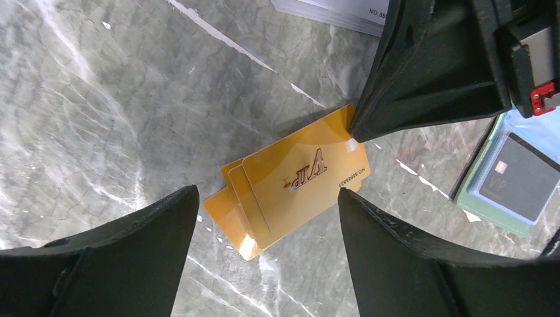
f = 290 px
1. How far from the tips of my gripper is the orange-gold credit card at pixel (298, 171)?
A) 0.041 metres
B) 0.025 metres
A) 0.041 metres
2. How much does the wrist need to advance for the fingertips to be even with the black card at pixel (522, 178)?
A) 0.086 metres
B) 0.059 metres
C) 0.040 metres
B) 0.059 metres
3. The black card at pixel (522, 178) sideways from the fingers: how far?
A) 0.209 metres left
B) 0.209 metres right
B) 0.209 metres right
